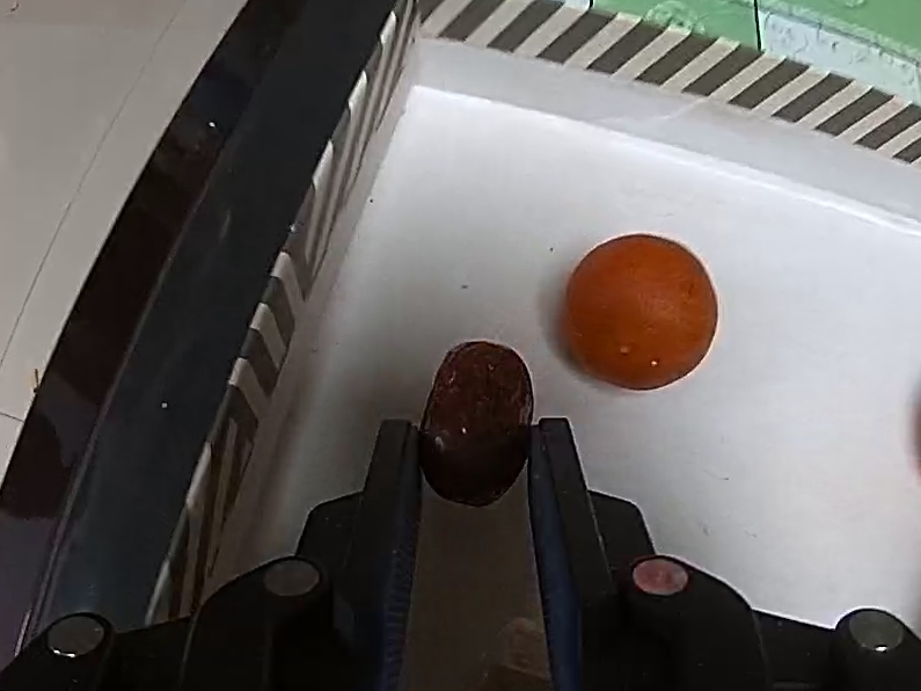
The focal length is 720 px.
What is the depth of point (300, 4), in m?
0.206
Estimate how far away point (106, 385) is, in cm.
13.5
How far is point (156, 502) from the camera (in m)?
0.097
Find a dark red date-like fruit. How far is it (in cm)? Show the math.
Pixel: (477, 420)
Opposite edges: (464, 503), (488, 342)
Size in pixels = sqrt((488 - 464)^2 + (503 - 342)^2) = 163 px
Real size: about 2.8 cm
Distance from the camera = focal length * real size / size in pixels = 720 * 2.8 / 163 = 12.4 cm
